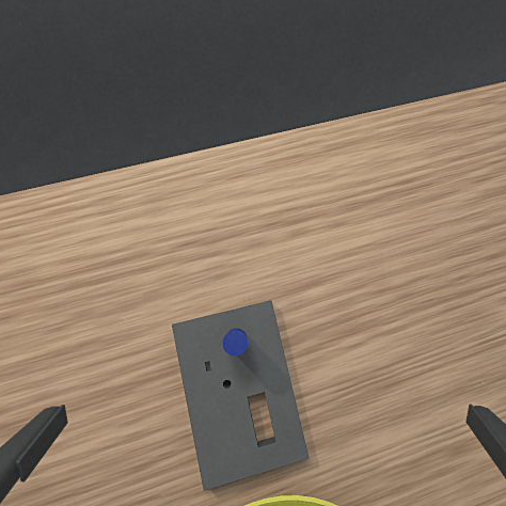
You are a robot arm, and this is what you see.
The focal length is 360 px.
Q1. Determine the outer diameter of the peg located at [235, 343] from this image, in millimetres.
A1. ~19 mm

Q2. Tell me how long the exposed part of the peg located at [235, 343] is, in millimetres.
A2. ~47 mm

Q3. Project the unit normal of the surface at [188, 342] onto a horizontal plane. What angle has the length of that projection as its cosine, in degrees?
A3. ~90 deg

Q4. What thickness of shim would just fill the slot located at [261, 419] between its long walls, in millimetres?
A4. ~16 mm

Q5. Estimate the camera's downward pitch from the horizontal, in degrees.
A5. ~80 deg

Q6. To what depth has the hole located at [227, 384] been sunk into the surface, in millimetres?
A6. ~11 mm

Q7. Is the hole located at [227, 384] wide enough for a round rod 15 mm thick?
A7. no

